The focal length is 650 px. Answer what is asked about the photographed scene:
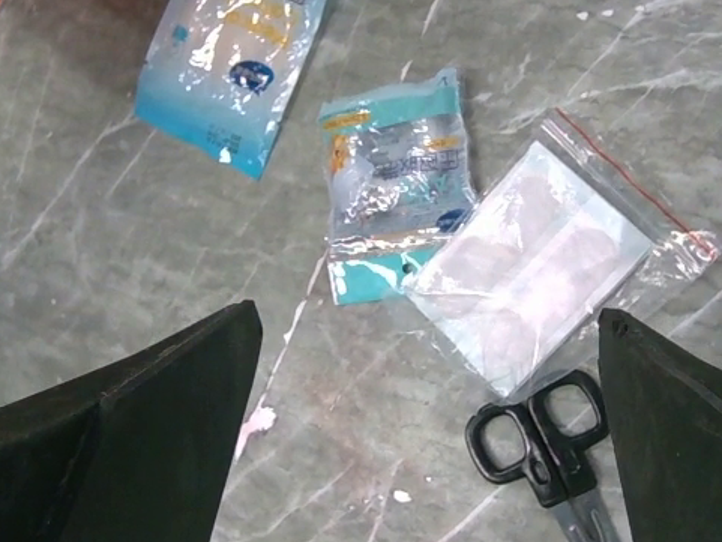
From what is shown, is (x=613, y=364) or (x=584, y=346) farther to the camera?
(x=584, y=346)

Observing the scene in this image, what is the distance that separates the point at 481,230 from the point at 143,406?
0.647 ft

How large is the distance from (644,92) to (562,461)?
0.514 feet

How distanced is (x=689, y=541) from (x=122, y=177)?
0.355 metres

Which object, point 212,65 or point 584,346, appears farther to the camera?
point 212,65

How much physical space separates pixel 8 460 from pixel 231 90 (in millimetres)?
291

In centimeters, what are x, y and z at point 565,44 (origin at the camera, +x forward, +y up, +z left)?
(27.2, 10.0, -8.9)

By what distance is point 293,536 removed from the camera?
0.321 m

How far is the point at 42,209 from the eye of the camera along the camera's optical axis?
0.408 m

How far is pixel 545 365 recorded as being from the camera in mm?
268

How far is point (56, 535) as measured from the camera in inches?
3.20

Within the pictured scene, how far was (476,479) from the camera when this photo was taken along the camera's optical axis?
0.924 feet

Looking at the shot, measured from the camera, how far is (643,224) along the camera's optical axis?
0.252 m

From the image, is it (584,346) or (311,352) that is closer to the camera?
(584,346)

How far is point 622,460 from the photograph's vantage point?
12.2 centimetres

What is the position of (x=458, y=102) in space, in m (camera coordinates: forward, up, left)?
(0.284, 0.075, -0.044)

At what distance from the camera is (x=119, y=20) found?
0.390m

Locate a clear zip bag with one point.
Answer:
(550, 258)
